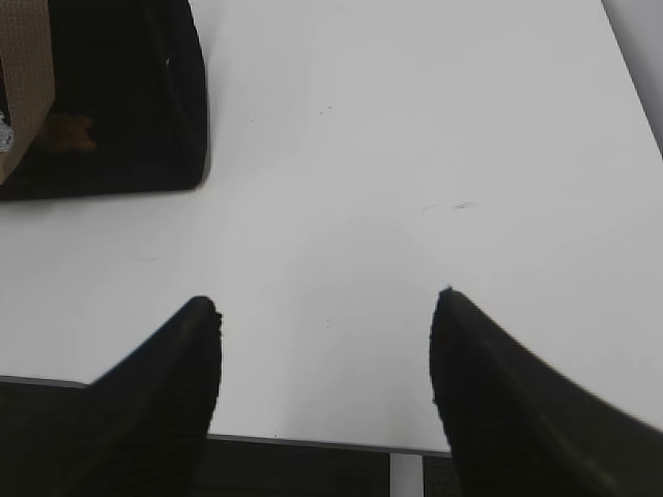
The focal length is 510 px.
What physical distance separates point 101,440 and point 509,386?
0.194 ft

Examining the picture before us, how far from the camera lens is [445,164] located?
401mm

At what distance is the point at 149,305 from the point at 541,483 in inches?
12.25

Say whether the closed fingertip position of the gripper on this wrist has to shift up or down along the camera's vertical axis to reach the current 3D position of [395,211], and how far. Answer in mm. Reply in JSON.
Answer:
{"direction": "up", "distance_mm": 39}

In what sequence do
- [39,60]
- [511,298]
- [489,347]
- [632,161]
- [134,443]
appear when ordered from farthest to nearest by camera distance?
[632,161]
[511,298]
[39,60]
[489,347]
[134,443]

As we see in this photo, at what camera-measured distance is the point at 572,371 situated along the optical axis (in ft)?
1.057

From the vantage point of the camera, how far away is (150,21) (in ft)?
0.992

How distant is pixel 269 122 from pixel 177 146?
0.085m

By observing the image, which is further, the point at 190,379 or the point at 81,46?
the point at 81,46

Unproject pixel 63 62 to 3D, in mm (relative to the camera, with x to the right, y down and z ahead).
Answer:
(-160, -99, 304)

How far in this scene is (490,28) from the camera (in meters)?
0.479

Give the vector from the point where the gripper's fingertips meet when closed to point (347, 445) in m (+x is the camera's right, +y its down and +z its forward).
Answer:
(0.009, 0.101, 0.177)

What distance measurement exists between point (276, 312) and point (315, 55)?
0.244 metres

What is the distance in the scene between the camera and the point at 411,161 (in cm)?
40.2

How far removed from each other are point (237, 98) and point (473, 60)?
0.212m

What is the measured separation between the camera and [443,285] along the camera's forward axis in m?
0.349

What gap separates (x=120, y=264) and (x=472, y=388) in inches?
12.28

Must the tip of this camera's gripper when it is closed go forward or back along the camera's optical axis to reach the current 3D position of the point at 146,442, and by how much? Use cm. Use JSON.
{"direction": "back", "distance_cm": 4.7}

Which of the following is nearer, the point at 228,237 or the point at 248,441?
the point at 248,441

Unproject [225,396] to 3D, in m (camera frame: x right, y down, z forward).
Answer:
(-0.066, 0.101, 0.311)

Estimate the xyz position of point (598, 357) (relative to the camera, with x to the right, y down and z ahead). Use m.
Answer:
(0.168, 0.082, 0.327)

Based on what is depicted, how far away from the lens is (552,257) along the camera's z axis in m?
0.361

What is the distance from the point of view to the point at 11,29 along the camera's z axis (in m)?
0.272

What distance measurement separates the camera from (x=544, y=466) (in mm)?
66

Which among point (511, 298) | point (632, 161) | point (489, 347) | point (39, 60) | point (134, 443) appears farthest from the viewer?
point (632, 161)

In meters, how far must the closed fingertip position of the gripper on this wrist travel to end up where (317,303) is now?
0.222

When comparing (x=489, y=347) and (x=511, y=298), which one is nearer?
(x=489, y=347)
